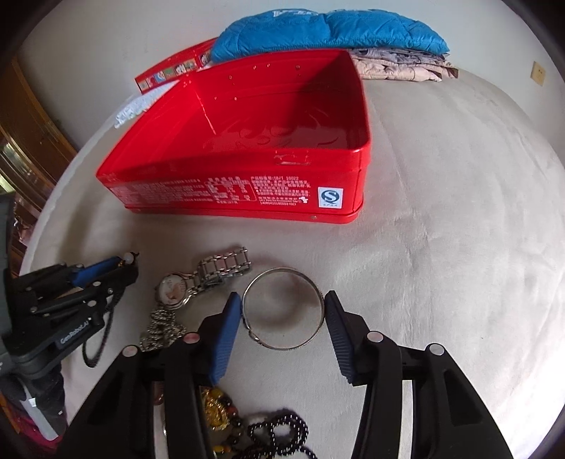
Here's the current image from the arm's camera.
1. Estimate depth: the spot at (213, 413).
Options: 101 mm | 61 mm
101 mm
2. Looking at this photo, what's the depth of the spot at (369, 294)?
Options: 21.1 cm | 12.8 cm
12.8 cm
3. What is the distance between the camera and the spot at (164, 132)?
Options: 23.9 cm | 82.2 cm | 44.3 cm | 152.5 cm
23.9 cm
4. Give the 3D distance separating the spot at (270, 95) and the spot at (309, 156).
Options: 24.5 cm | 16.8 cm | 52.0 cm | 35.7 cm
24.5 cm
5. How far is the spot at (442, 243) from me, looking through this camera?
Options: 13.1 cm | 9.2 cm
13.1 cm
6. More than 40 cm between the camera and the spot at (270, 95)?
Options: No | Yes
No
